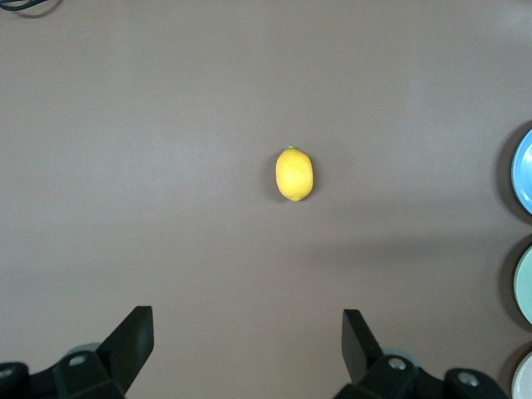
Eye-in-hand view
<question>Is the breadth of the yellow lemon smaller than 100 millimeters? Format: JSON</question>
<answer>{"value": true}</answer>
<question>Could you estimate how far the yellow lemon is from the camera (millimeters)? Format: JSON</question>
<answer>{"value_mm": 503}</answer>
<question>What's the span of the yellow lemon along its longest direction (millimeters)? Format: JSON</question>
<answer>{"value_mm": 86}</answer>
